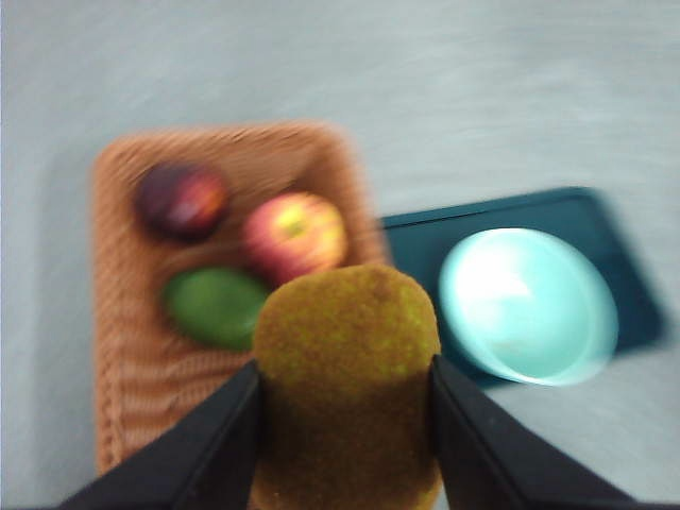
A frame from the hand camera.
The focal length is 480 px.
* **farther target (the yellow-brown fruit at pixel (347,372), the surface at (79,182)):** the surface at (79,182)
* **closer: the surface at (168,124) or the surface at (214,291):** the surface at (214,291)
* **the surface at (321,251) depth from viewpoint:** 0.336m
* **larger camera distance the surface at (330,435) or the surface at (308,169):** the surface at (308,169)
